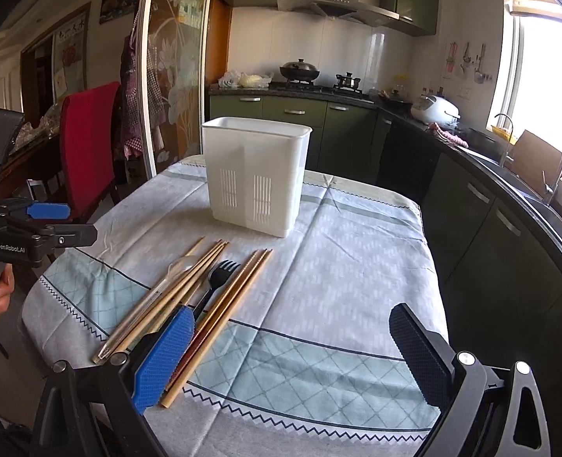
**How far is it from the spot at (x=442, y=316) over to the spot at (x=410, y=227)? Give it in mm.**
200 mm

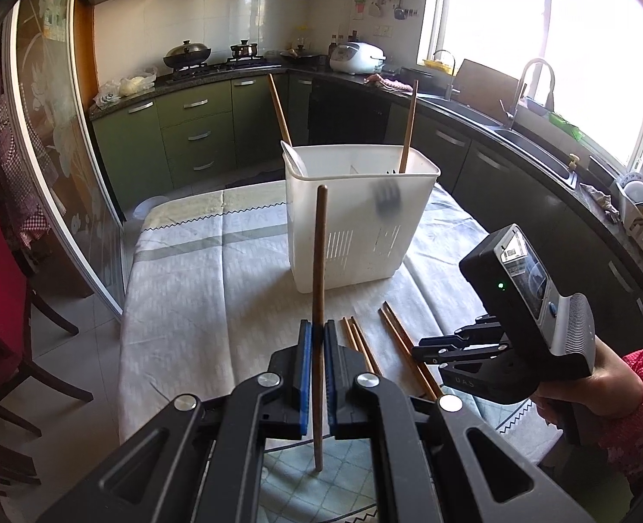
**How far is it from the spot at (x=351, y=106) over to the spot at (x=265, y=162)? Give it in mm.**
888 mm

